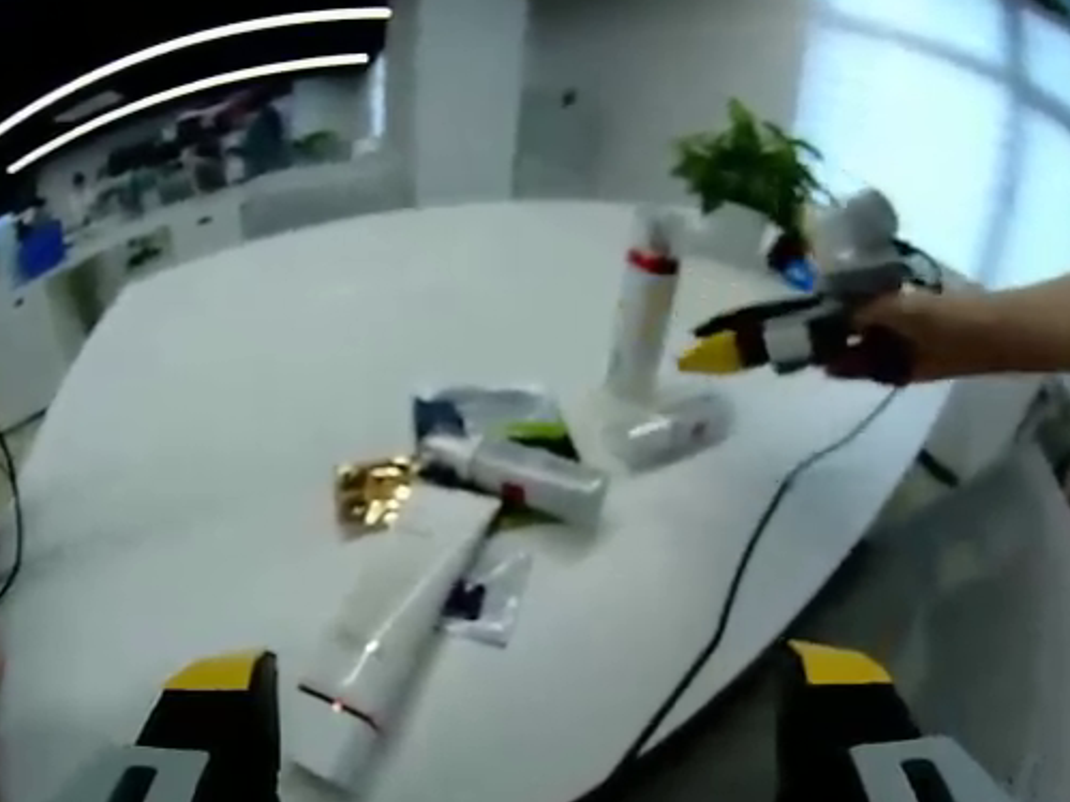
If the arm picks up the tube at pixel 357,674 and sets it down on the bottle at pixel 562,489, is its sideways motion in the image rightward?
yes
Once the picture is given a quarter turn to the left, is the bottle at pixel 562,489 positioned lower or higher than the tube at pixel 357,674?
higher
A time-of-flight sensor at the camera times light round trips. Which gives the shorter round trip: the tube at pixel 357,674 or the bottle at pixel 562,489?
the tube
